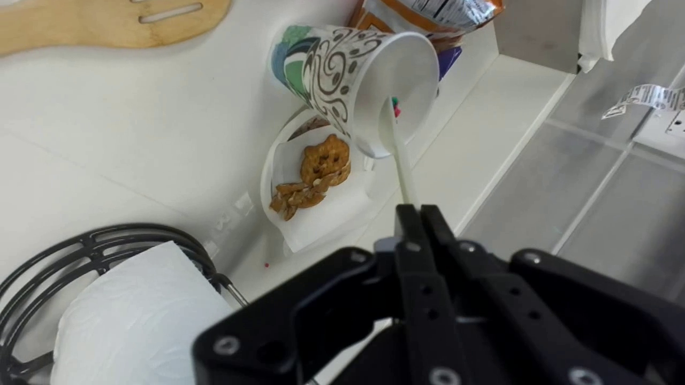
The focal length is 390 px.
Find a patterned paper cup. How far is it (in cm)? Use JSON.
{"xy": [345, 67], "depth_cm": 24.5}
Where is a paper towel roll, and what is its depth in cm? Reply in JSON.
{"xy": [134, 321], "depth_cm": 24.0}
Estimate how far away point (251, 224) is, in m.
0.389
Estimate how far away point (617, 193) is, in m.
0.440
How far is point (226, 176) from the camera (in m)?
0.340
